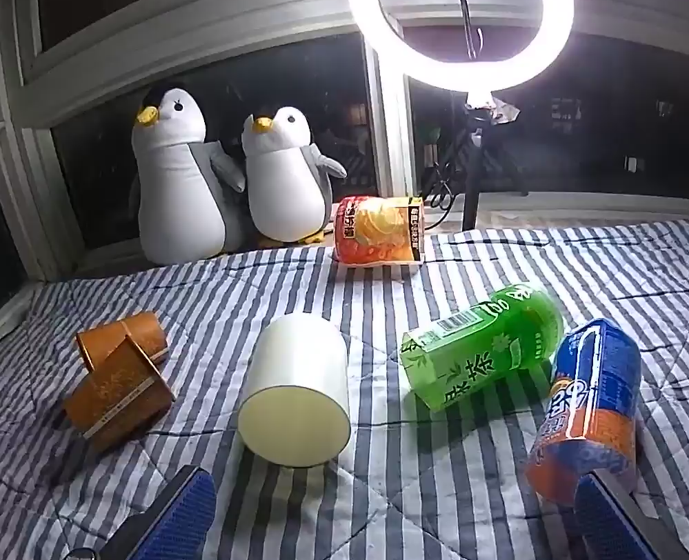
measured depth of pixel (x=125, y=227) (centimeters): 80
pixel (x=97, y=512) distance from lens (centimeters): 25
pixel (x=307, y=455) distance from viewpoint (centimeters): 27
depth reading for pixel (x=270, y=49) (centimeters): 61
farther object (pixel (x=416, y=545) | pixel (x=166, y=181)): pixel (x=166, y=181)
Distance (pixel (x=416, y=545), pixel (x=270, y=49)) (centimeters): 69
pixel (x=279, y=21) camera distance (centimeters): 54
